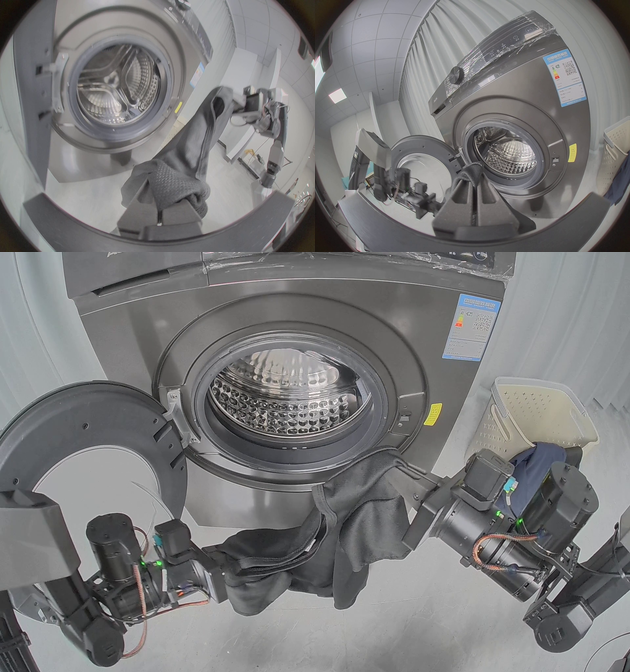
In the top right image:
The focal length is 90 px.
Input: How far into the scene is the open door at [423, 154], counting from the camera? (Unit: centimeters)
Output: 36.8 cm.
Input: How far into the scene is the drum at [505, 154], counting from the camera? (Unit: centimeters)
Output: 58.4 cm.
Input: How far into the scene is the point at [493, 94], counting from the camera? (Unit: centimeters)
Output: 21.8 cm.
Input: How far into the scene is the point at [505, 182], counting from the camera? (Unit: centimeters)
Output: 34.3 cm.
